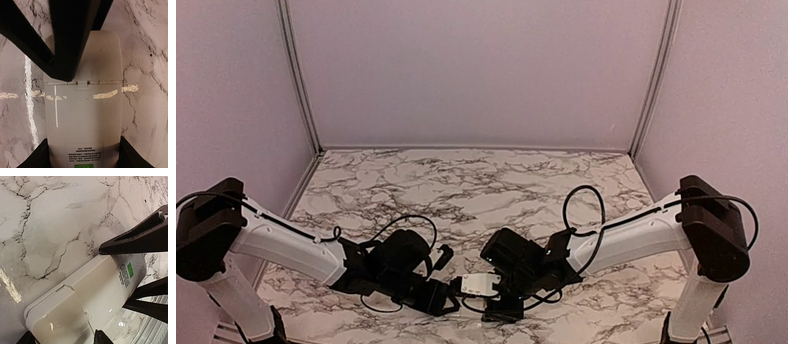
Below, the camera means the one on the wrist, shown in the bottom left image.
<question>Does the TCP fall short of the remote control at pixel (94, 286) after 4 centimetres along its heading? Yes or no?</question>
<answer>No</answer>
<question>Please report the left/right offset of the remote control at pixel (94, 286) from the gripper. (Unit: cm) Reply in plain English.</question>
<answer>2 centimetres right or so.</answer>
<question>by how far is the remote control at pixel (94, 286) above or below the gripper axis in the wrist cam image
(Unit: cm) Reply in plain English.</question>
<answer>Jog 3 centimetres up.</answer>
